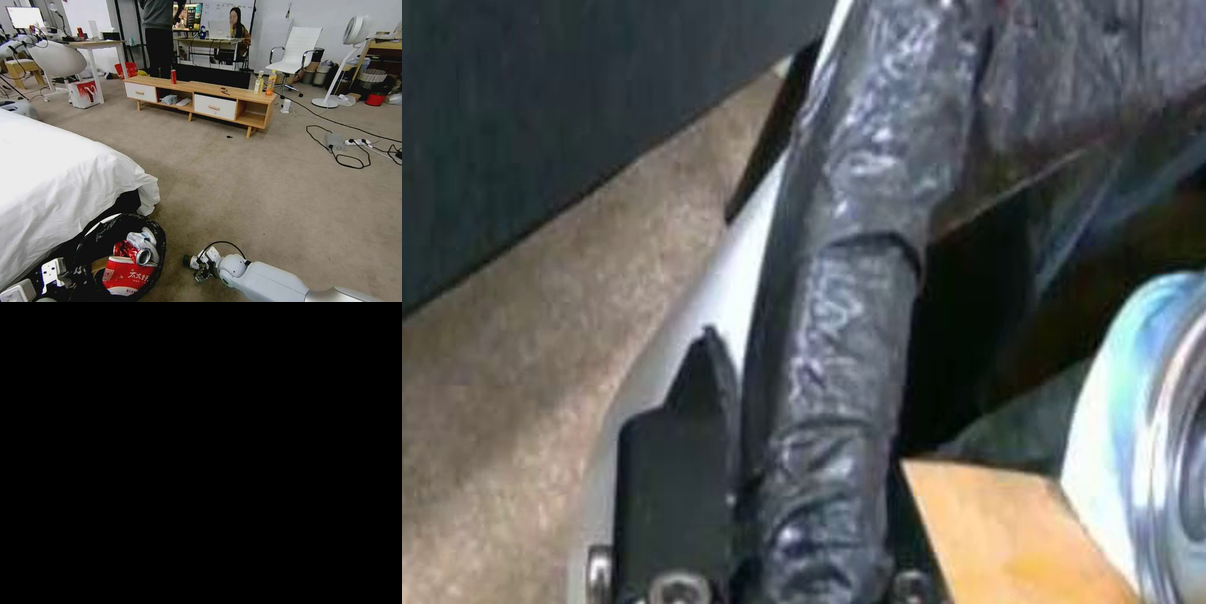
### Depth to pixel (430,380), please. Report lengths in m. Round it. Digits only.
0.44

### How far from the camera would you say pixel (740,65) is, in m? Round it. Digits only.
0.33

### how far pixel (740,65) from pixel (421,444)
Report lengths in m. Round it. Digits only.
0.24

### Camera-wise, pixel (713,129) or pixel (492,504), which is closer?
pixel (492,504)

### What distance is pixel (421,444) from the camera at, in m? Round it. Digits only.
0.42

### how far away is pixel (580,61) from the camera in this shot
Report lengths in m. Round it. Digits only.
0.23

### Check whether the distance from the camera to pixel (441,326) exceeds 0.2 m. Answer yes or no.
Yes.

